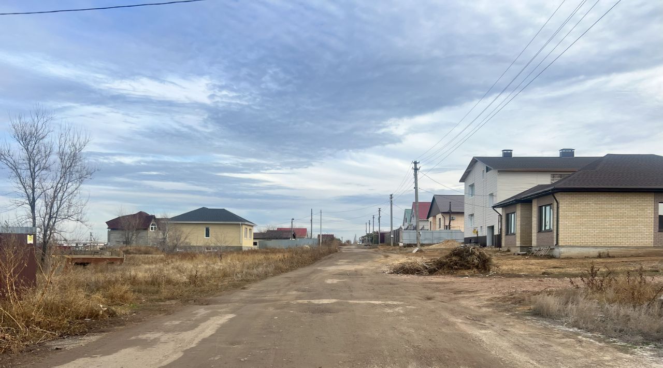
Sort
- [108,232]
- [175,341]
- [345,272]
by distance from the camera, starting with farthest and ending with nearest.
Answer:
[108,232]
[345,272]
[175,341]

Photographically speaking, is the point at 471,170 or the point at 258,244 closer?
the point at 471,170

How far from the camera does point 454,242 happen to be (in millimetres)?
50000

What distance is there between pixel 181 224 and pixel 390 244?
104 ft

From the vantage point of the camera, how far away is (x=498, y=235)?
3775cm

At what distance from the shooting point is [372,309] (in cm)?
1060

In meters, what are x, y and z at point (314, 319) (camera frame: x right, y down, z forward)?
(-0.33, 2.59, 9.34)

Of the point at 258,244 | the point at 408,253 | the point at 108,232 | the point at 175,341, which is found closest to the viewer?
the point at 175,341

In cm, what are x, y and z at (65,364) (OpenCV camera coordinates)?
(-337, 228, 615)

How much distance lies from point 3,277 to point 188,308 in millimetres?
4025

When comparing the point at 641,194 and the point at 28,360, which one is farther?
the point at 641,194

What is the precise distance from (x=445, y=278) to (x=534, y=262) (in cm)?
708

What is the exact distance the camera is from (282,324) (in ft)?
28.6

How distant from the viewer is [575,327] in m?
8.40

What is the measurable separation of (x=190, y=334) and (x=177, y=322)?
1.52 m

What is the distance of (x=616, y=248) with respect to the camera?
24.8 meters

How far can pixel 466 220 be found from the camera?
5009 cm

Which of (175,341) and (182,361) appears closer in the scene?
(182,361)

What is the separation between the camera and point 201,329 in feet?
27.3

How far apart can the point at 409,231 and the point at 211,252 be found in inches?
1120

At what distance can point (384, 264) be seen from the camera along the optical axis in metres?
27.7

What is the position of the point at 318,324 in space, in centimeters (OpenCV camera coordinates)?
(-24, 252, 875)

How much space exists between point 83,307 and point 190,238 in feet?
161
